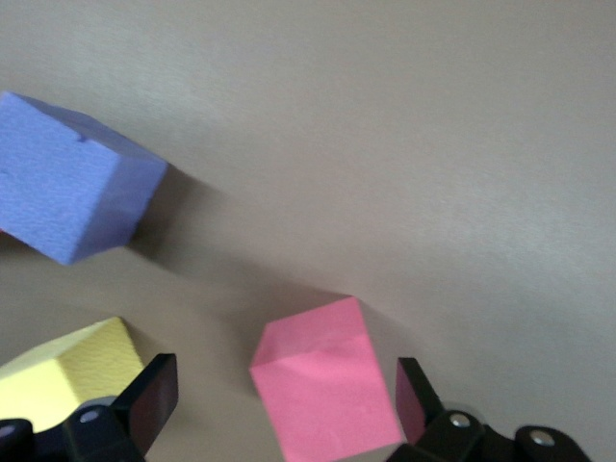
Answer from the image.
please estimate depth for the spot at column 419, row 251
approximately 23 cm
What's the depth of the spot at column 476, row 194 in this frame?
approximately 22 cm
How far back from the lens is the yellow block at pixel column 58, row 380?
approximately 18 cm
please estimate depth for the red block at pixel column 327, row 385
approximately 18 cm
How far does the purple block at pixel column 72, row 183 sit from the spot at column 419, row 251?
approximately 19 cm
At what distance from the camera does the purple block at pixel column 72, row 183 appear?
approximately 17 cm
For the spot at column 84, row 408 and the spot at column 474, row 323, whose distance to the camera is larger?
the spot at column 474, row 323
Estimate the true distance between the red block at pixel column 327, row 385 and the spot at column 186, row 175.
approximately 15 cm
